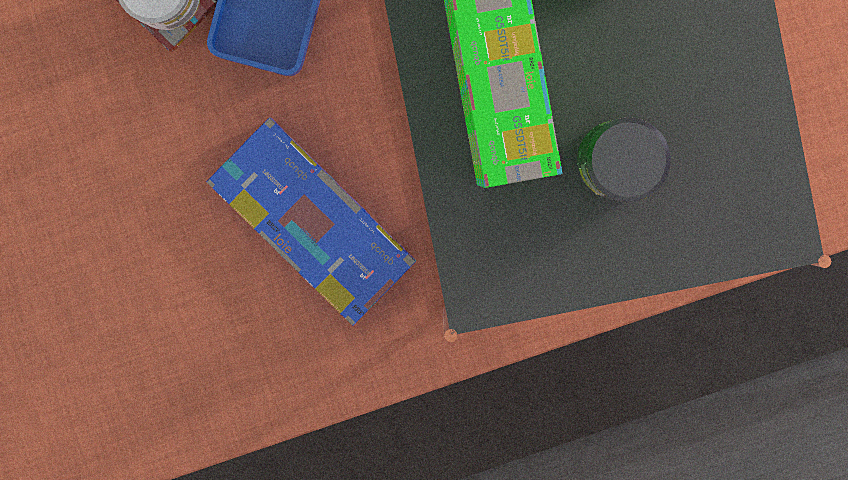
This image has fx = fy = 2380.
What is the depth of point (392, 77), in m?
2.31
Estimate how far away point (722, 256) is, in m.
1.98
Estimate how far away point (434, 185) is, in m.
1.98
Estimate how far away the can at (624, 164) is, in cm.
186.4
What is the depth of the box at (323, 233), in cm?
227.6
